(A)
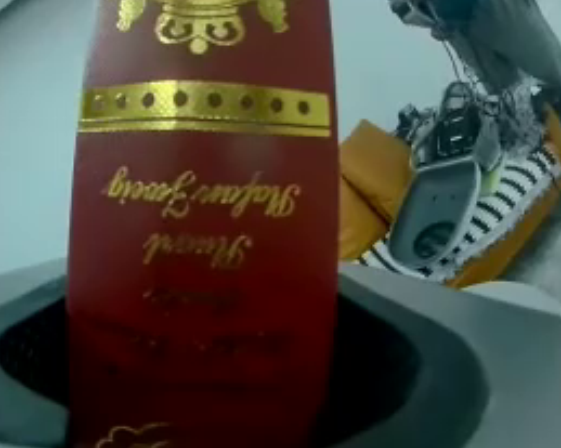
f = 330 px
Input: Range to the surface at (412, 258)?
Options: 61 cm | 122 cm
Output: 122 cm
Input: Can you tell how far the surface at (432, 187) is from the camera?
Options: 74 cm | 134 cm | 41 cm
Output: 134 cm
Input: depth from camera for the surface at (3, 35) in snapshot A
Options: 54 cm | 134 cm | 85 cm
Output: 134 cm
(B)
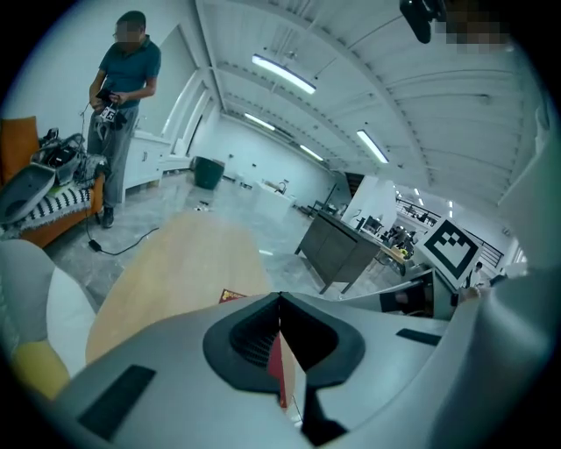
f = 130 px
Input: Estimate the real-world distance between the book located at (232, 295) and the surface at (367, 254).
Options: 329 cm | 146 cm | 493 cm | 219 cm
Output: 146 cm
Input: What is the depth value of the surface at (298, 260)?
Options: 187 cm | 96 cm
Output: 187 cm
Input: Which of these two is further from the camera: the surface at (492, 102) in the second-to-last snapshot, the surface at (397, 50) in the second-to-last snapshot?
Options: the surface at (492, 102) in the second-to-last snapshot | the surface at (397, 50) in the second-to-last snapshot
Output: the surface at (397, 50) in the second-to-last snapshot
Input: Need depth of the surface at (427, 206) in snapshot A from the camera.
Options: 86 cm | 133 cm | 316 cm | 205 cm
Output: 133 cm
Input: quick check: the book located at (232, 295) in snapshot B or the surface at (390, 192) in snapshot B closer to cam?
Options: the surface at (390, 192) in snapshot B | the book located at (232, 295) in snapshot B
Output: the book located at (232, 295) in snapshot B
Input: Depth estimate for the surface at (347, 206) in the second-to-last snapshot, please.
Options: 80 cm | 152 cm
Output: 152 cm
